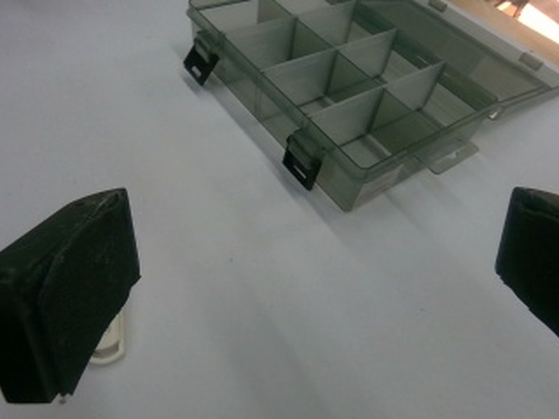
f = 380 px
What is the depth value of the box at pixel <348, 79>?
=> 266mm
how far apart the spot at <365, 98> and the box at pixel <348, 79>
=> 36mm
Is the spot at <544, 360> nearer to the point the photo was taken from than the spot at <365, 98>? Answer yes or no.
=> yes
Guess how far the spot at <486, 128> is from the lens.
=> 297mm
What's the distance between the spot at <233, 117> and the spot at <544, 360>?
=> 235mm
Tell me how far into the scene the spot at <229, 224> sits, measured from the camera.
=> 219mm
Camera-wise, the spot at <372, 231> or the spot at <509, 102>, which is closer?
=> the spot at <372, 231>
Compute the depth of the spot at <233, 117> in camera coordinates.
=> 272mm
